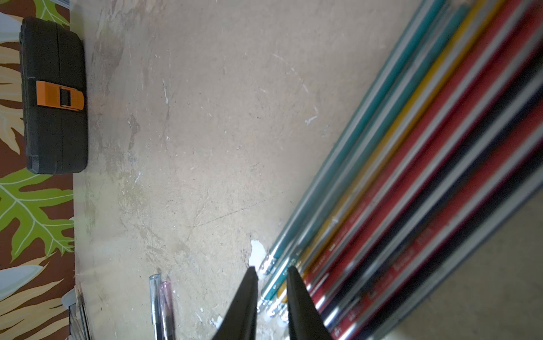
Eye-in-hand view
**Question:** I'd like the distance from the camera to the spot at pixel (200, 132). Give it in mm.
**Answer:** It's roughly 160 millimetres from the lens.

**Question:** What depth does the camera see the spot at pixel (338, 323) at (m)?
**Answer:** I'd estimate 0.094 metres.

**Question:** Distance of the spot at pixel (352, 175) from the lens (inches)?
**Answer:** Depth: 3.5 inches.

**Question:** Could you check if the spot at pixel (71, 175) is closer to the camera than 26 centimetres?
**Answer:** No.

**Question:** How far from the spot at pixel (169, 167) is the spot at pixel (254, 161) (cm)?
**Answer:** About 11.1 centimetres, straight-line.

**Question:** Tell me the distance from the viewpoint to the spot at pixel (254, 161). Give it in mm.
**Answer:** It's 127 millimetres away.

